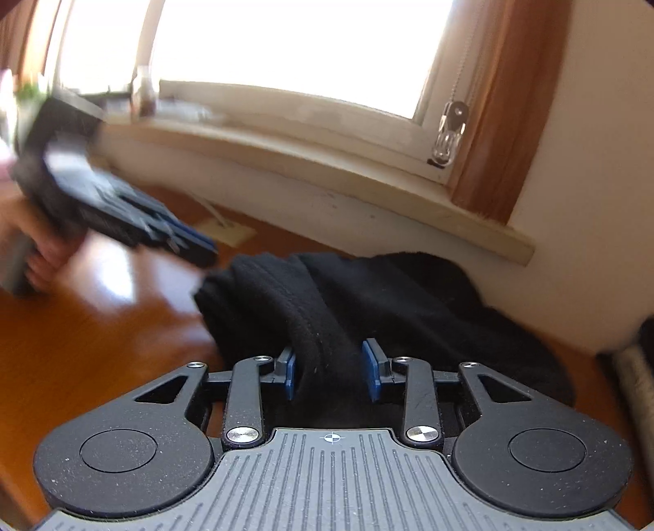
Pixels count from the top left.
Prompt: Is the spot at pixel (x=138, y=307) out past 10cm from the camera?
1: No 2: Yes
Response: 2

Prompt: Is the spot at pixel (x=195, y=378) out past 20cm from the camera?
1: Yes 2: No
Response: 2

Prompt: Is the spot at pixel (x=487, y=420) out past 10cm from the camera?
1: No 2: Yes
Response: 1

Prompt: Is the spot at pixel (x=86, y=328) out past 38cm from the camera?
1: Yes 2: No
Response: 2

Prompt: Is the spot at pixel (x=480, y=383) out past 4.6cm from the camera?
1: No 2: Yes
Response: 2

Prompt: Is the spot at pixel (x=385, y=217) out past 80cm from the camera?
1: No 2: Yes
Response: 1

